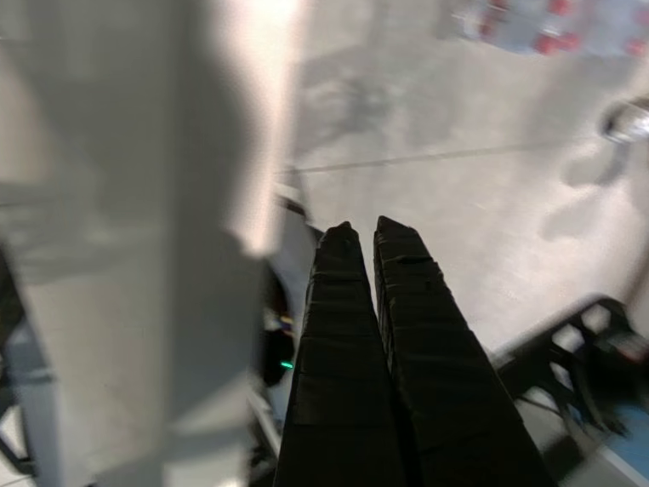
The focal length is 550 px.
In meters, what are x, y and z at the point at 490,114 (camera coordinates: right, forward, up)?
(0.401, 1.357, 0.312)

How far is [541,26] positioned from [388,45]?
293 mm

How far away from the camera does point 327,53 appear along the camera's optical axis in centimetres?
102.6

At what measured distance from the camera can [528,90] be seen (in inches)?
54.83

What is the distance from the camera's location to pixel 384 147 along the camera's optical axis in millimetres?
1224

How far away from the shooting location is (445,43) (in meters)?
1.168

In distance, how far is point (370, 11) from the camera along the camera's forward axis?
1.033m

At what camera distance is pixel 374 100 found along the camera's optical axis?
3.733ft

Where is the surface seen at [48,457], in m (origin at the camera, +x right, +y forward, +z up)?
(-0.407, 0.791, -0.314)

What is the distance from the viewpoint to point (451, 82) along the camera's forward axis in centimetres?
123.2

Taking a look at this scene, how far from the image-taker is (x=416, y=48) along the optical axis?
1.130 m

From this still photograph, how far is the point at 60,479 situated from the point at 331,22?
0.875 metres
